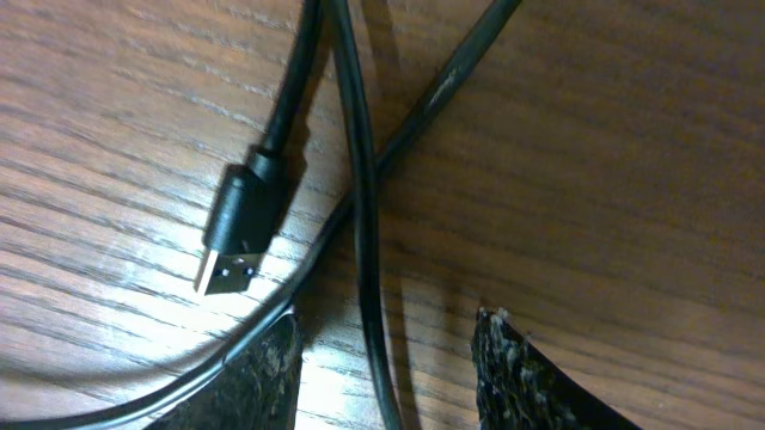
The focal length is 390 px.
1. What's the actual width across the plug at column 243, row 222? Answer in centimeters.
1.4
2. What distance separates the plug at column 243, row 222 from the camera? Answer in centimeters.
8.3
